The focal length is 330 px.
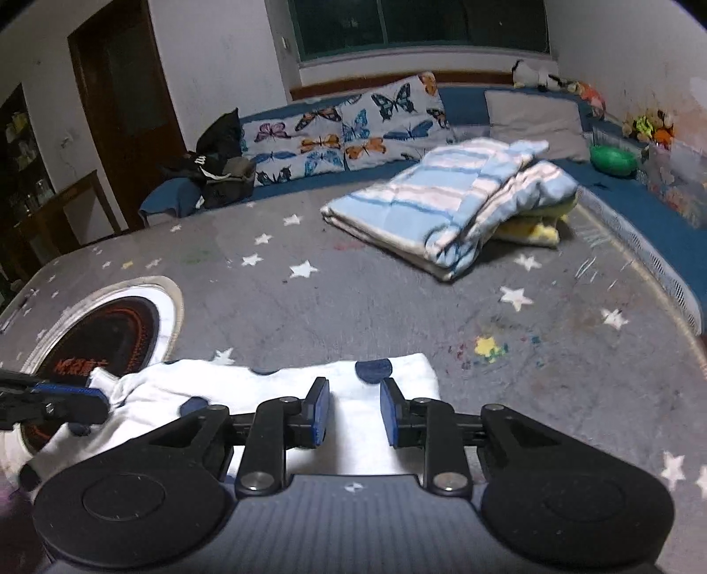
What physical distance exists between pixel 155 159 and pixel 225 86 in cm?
81.6

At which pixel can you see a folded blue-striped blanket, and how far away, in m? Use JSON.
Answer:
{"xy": [446, 208], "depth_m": 0.265}

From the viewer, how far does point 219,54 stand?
1461 mm

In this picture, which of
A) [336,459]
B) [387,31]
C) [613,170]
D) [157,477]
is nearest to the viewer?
[157,477]

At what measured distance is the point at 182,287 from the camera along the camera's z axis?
0.33 metres

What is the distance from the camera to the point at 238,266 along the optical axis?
33.9 cm

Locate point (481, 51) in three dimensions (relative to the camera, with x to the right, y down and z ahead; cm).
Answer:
(95.0, -187.6, 173.6)

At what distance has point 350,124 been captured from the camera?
5.094 feet

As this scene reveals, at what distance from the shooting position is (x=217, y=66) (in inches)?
59.74

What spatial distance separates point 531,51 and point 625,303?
2.85 m

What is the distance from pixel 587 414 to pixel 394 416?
0.458 ft

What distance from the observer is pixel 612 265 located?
242mm

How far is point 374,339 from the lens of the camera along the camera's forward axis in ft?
0.75

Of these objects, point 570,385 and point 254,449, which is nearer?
point 254,449

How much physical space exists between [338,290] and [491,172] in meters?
0.18

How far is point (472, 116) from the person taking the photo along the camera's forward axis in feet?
4.99

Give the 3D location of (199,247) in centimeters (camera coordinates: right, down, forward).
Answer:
(-20.6, -8.0, 40.2)

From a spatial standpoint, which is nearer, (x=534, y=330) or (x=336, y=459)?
(x=336, y=459)
